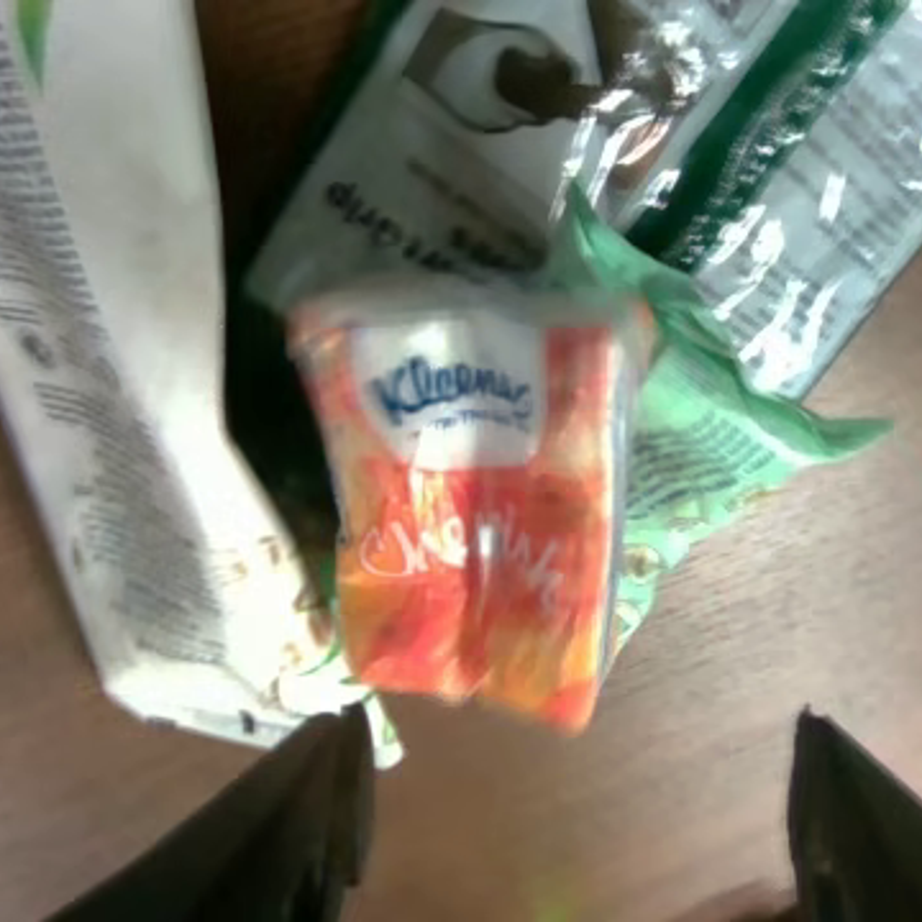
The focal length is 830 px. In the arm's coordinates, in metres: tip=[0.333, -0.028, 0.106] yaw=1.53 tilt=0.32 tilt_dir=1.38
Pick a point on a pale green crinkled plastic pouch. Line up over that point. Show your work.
Pale green crinkled plastic pouch: pixel (728, 439)
Spot straight below the gripper: (472, 553)
Offset right in the image: about 0.052 m
Offset up in the image: about 0.006 m
Image right, in the arm's axes = (cos(yaw), sin(yaw)) = (cos(1.53), sin(1.53)) = (0.041, 0.999)
Image up, in the arm's axes = (-sin(yaw), cos(yaw)) = (-0.999, 0.041)
Move = offset right * image right + offset up * image up = 0.052 * (0.041, 0.999) + 0.006 * (-0.999, 0.041) = (-0.004, 0.052) m
Target = tip + move = (0.333, -0.028) + (-0.004, 0.052) = (0.329, 0.024) m
Length of the move = sqrt((-0.004)^2 + 0.052^2) = 0.052 m
Lined up to begin with (within 0.02 m)? 0.052 >= 0.02, so no
